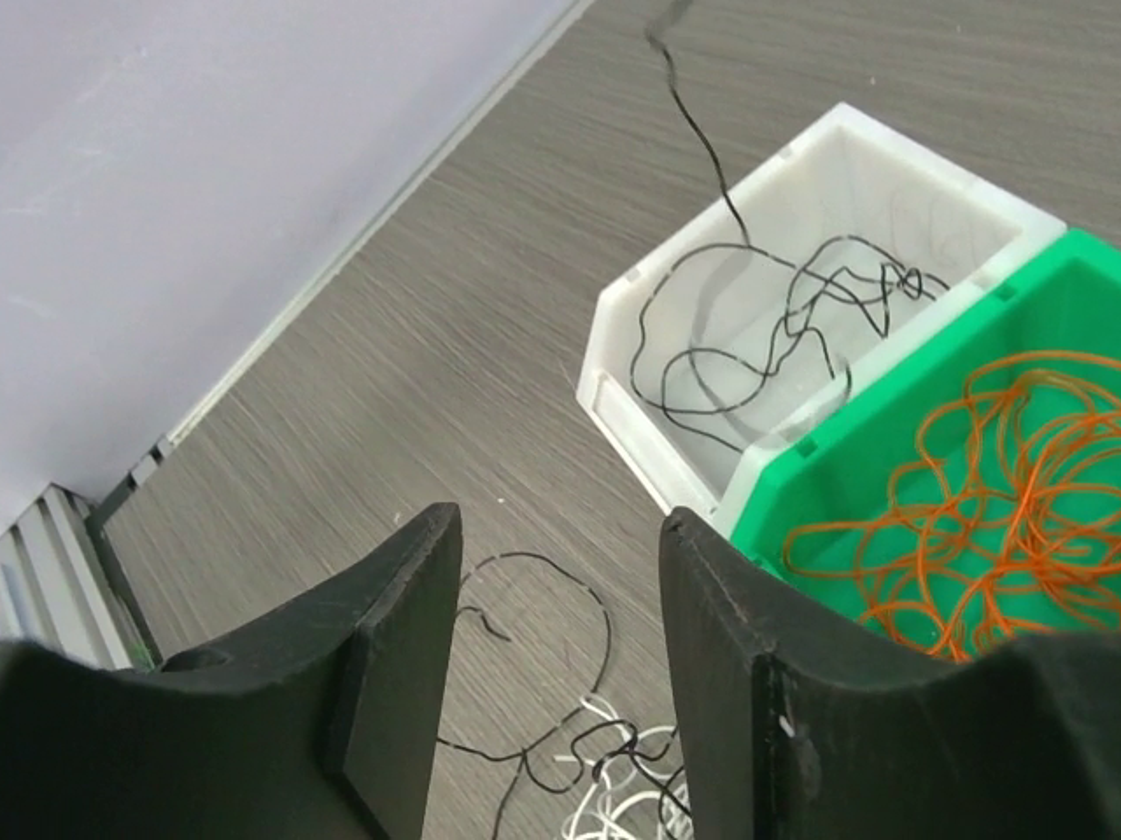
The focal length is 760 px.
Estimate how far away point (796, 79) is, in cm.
47.3
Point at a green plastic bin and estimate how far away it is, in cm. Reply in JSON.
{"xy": [1088, 301], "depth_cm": 26.3}
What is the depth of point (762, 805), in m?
0.068
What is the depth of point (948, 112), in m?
0.411
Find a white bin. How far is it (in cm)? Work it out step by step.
Pixel: (855, 182)
Edge pixels: (620, 453), (945, 160)
Span in pixels = sqrt((945 - 620)^2 + (453 - 160)^2) = 438 px
Physical span: about 18.4 cm
Depth = focal length * physical span / span in pixels = 760 * 18.4 / 438 = 31.9 cm
